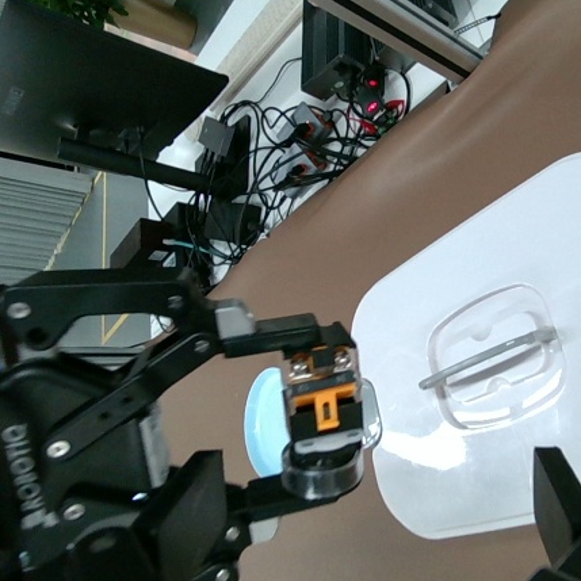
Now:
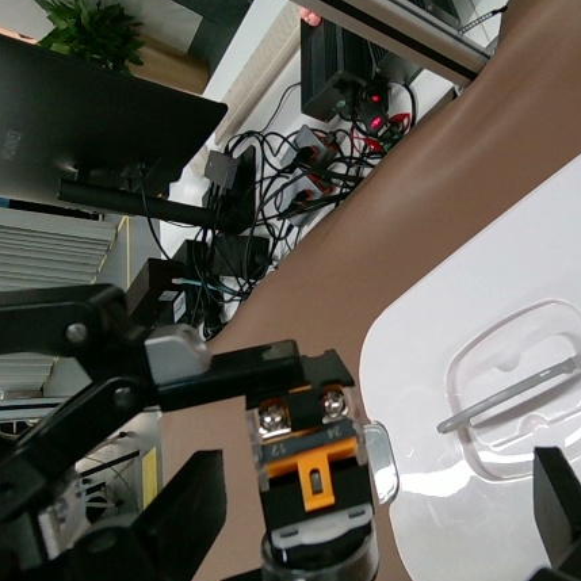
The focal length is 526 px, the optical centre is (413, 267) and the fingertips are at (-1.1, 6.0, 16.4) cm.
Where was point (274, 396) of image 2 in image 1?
[301, 351]
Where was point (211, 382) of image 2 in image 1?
[258, 340]
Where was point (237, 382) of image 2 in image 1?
[276, 341]
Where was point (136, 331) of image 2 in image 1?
[210, 302]
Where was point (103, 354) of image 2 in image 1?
[189, 317]
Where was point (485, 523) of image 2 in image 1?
[453, 463]
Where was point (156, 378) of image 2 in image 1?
[221, 335]
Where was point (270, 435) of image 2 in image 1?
[297, 378]
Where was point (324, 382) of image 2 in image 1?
[336, 344]
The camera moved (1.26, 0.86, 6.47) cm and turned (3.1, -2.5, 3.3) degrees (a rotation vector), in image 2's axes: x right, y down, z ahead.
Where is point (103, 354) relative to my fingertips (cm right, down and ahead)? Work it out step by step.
In image 1: (189, 317)
Lens distortion: small
Without the rotation = (189, 317) rotated by (-3.1, 2.5, -3.3) degrees = (218, 357)
Shift in x = 218 - 103 = 115 px
Pixels from centre = 218 - 413 = -195 px
Depth = (focal length × move right - pixels from centre × move ahead) / shift = (526 × 1.26 - (-195) × 6.47) / 115 = (662.76 - (-1261.65)) / 115 = 1924.41 / 115 = 16.7 cm
Right of the camera ≈ -10.0 cm
Down from the camera ≈ 2.8 cm
From the fingertips = (right, down, depth) - fingertips = (-10.0, 2.8, 16.7) - (-1.1, 6.0, 16.4) = (-8.9, -3.2, 0.3) cm
Is that point where the fingertips would close? no
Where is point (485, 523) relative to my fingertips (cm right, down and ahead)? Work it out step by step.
In image 1: (453, 463)
Lens distortion: small
Without the rotation = (453, 463) rotated by (-3.1, 2.5, -3.3) degrees = (490, 494)
Shift in y = 494 - 523 = -29 px
Pixels from centre = 494 - 267 = 227 px
Depth = (focal length × move down - pixels from centre × move ahead) / shift = (526 × 0.86 - 227 × 6.47) / (-29) = (452.36 - 1468.69) / (-29) = -1016.33 / (-29) = 35.0 cm
Right of the camera ≈ 4.9 cm
Down from the camera ≈ 17.2 cm
From the fingertips = (right, down, depth) - fingertips = (4.9, 17.2, 35.0) - (-1.1, 6.0, 16.4) = (6.0, 11.2, 18.6) cm
Is that point where the fingertips would close? no
